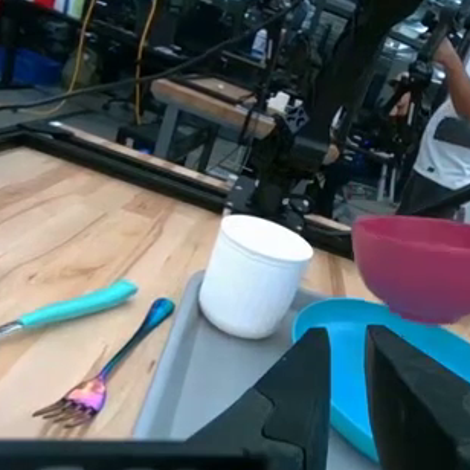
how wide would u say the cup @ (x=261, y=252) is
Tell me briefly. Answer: roughly 0.080 m
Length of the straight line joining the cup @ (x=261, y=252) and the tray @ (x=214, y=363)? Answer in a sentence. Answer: That's roughly 0.099 m.
